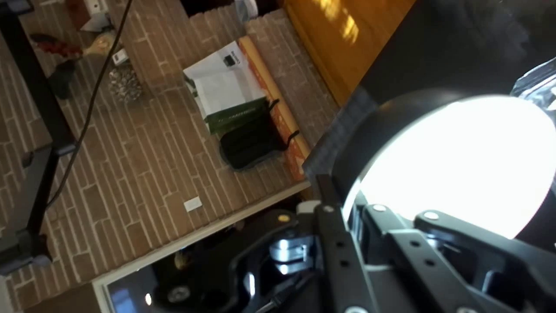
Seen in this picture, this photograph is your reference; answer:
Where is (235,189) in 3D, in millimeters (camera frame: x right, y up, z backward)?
(-372, -258, -2650)

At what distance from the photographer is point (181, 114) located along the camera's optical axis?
105.47 inches

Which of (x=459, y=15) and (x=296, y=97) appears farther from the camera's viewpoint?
(x=296, y=97)

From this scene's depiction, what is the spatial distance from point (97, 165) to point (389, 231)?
2849mm

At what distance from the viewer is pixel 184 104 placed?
8.845 feet

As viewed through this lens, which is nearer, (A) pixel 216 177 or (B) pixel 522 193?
(B) pixel 522 193

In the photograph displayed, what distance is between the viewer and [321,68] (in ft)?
7.986

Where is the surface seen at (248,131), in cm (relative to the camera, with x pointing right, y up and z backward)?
(-25.4, 22.1, -254.7)

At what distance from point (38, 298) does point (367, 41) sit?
2869 millimetres

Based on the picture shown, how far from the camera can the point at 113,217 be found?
249.3cm

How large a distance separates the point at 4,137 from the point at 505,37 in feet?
10.622

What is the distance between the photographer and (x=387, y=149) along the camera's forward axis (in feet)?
0.432

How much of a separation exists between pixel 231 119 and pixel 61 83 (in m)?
1.400

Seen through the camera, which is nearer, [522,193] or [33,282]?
[522,193]

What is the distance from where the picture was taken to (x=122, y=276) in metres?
2.454

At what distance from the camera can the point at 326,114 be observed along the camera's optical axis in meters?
2.490

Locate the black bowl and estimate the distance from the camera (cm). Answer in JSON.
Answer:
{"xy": [460, 161], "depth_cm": 18.9}

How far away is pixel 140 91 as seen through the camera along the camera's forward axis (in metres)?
2.556
